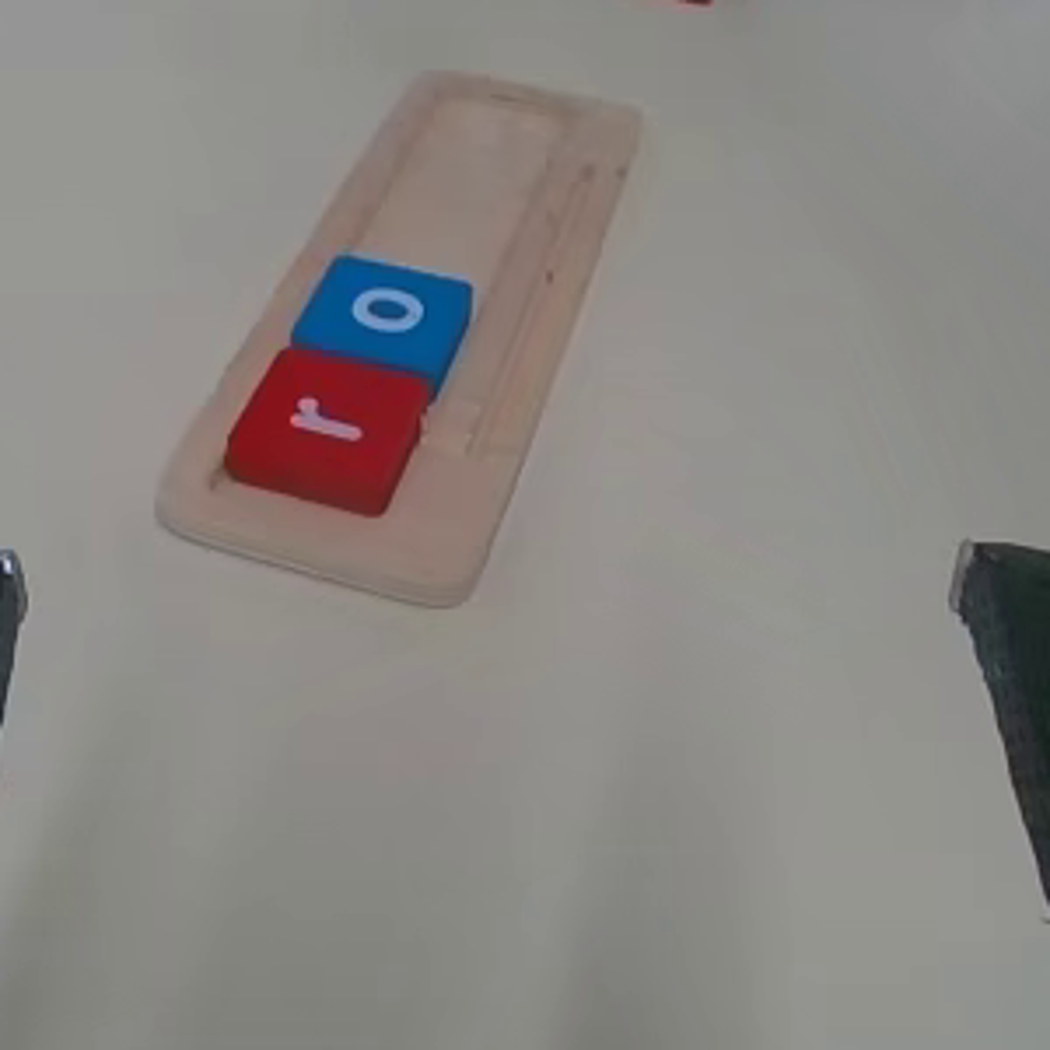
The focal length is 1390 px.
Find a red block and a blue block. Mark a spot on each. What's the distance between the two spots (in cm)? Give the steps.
Red block: at (327, 428), depth ~ 22.4 cm
Blue block: at (372, 313), depth ~ 24.6 cm
Offset across the image ~ 2.2 cm
Depth offset = 24.6 - 22.4 = 2.2 cm
Straight-line distance = sqrt(offset across the image**2 + depth offset**2) = sqrt(2.2**2 + 2.2**2) = 3.1 cm
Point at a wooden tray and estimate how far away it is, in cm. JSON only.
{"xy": [491, 180], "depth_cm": 29.3}
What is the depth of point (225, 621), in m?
0.207
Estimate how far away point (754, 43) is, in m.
0.347
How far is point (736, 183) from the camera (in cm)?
30.0
